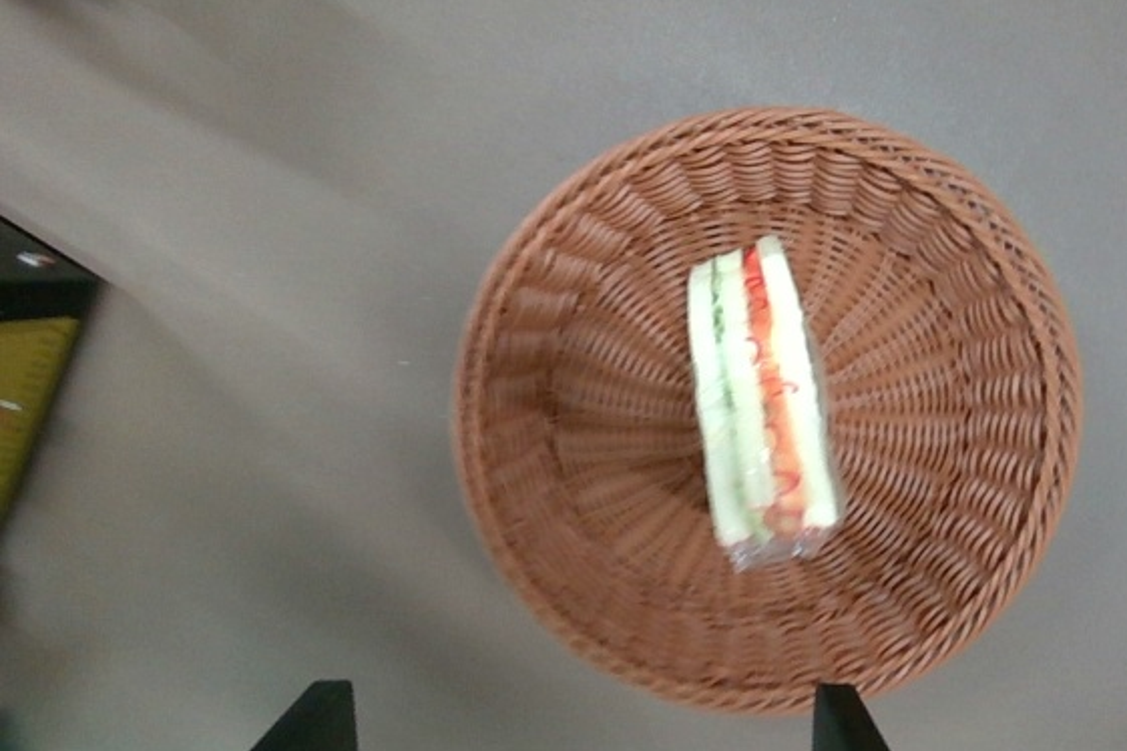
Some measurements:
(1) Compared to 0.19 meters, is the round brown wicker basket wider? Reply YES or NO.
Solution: YES.
